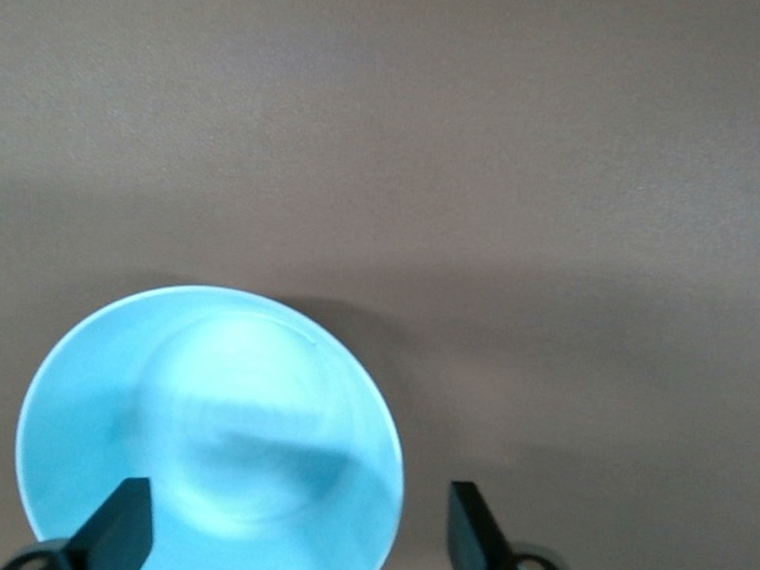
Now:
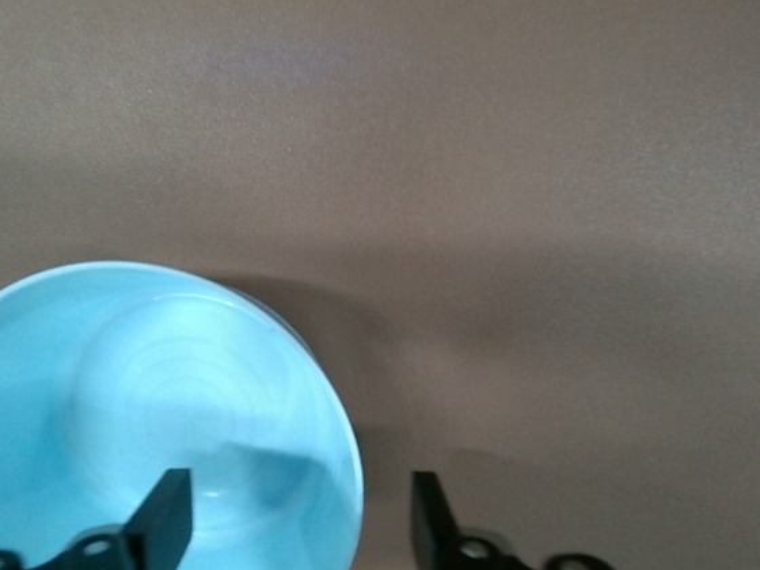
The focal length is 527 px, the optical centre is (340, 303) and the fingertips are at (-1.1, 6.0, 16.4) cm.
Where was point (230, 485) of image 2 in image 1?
[275, 480]
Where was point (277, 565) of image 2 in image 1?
[320, 553]
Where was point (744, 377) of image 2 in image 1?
[727, 384]
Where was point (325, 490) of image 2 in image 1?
[363, 485]
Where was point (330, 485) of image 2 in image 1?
[367, 481]
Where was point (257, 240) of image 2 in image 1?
[303, 265]
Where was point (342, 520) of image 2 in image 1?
[380, 512]
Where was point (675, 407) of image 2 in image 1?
[667, 410]
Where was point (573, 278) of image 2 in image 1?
[576, 298]
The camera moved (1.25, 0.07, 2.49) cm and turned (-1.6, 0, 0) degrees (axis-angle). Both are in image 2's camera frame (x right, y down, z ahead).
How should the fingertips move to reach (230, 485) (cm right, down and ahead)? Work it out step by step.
In image 1: (275, 480)
Lens distortion: small
Without the rotation = (275, 480) rotated by (1.6, 0, 0) degrees = (276, 464)
Parallax in x = 276 − 230 = 46 px
Pixels from centre = 276 − 340 = -64 px
Depth = (focal length × move right − pixels from centre × move ahead) ÷ parallax = (527 × 1.25 − (-64) × 2.49) ÷ 46 = (658.75 − (-159.36)) ÷ 46 = 818.11 ÷ 46 = 17.8 cm
Right of the camera = (x − centre x) × depth ÷ focal length = (230 − 340) × 17.8 ÷ 527 = -3.7 cm
Down from the camera = (y − centre y) × depth ÷ focal length = (485 − 303) × 17.8 ÷ 527 = 6.1 cm
From the fingertips = (right, down, depth) − fingertips = (-3.7, 6.1, 17.8) − (-1.1, 6.0, 16.4) = (-2.6, 0.1, 1.4) cm
Would the fingertips close on that exact spot? maybe
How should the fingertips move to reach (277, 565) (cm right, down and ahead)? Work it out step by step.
In image 1: (320, 553)
Lens distortion: small
Without the rotation = (320, 553) rotated by (1.6, 0, 0) degrees = (320, 535)
Parallax in x = 320 − 277 = 43 px
Pixels from centre = 320 − 340 = -20 px
Depth = (focal length × move right − pixels from centre × move ahead) ÷ parallax = (527 × 1.25 − (-20) × 2.49) ÷ 43 = (658.75 − (-49.8)) ÷ 43 = 708.55 ÷ 43 = 16.5 cm
Right of the camera = (x − centre x) × depth ÷ focal length = (277 − 340) × 16.5 ÷ 527 = -2.0 cm
Down from the camera = (y − centre y) × depth ÷ focal length = (565 − 303) × 16.5 ÷ 527 = 8.2 cm
From the fingertips = (right, down, depth) − fingertips = (-2.0, 8.2, 16.5) − (-1.1, 6.0, 16.4) = (-0.9, 2.2, 0.1) cm
Would the fingertips close on that exact spot? no
